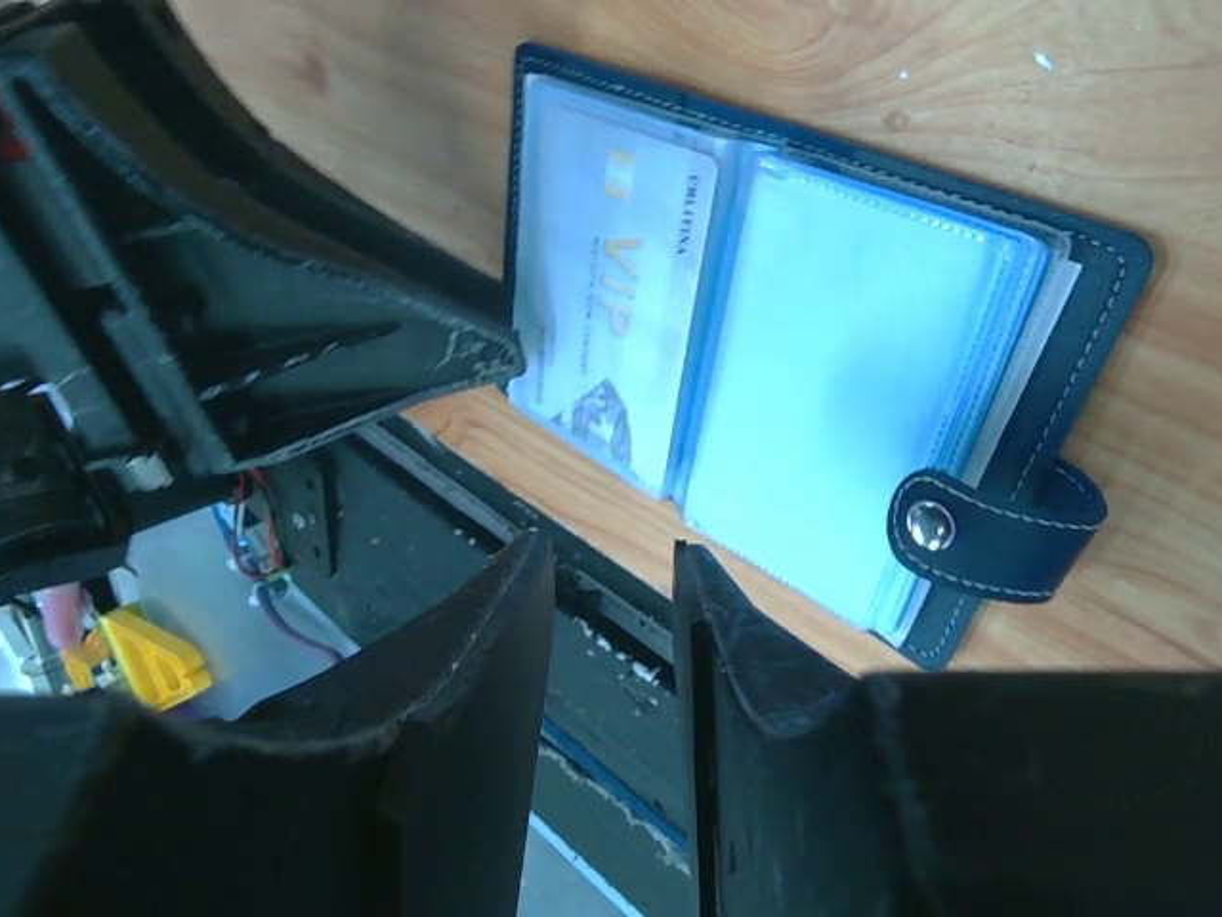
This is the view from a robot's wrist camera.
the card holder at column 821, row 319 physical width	3.9 inches
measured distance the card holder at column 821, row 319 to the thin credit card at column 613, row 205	2.4 inches
